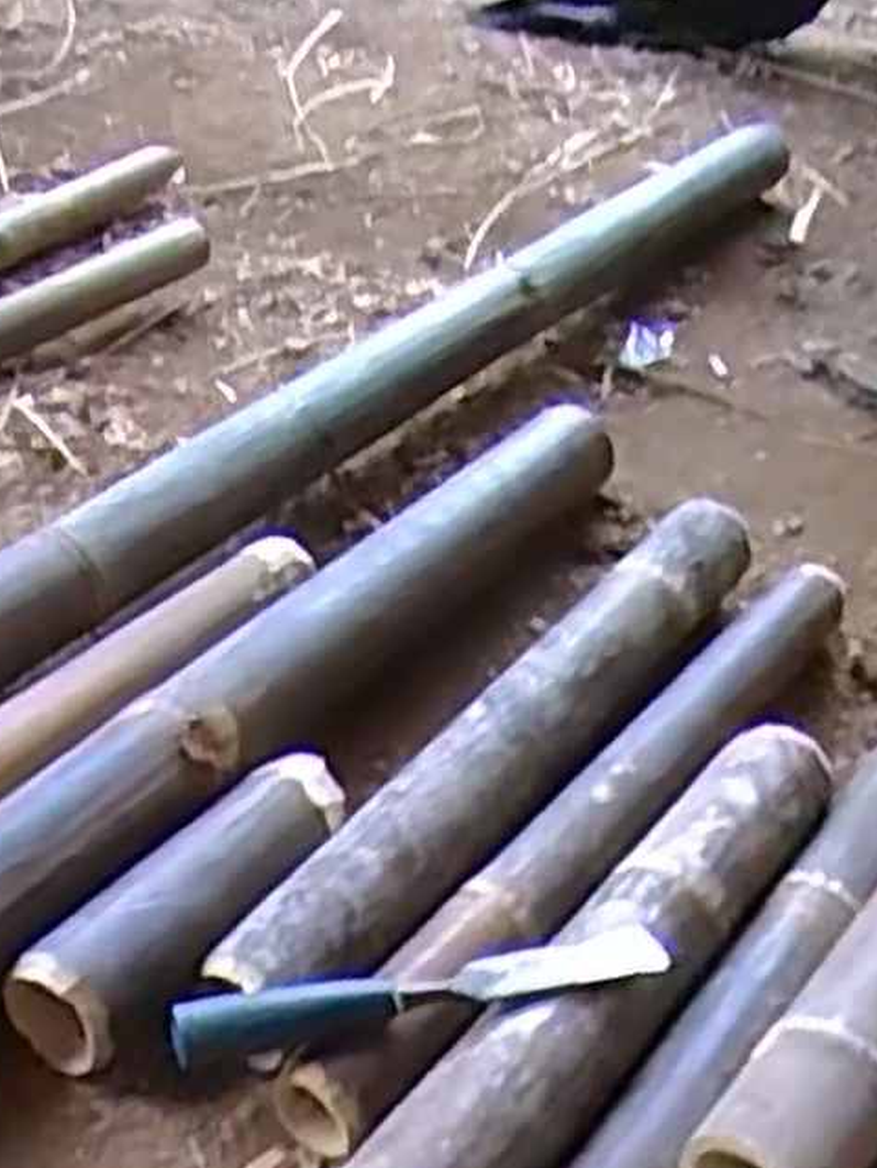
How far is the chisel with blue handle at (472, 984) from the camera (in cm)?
66.0
